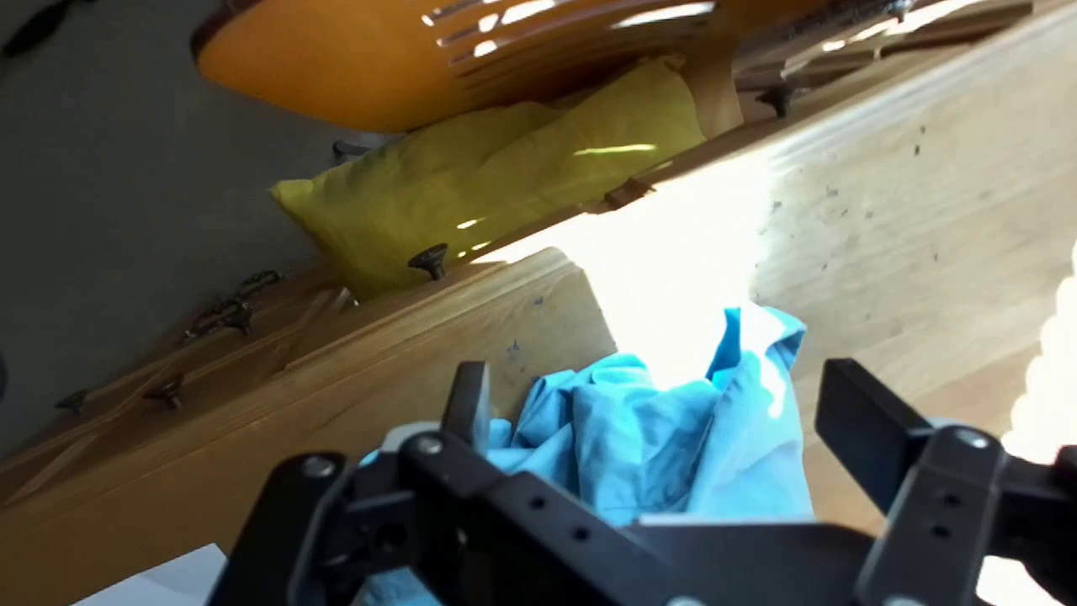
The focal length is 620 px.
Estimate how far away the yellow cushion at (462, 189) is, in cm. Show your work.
Physical size: about 38.2 cm
Edge pixels: (318, 244), (692, 104)
Size in pixels = sqrt((692 - 318)^2 + (244 - 104)^2) = 399 px
Depth = focal length * physical size / size in pixels = 620 * 38.2 / 399 = 59.4 cm
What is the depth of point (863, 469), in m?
0.139
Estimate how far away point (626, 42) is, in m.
0.512
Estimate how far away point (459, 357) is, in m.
0.360
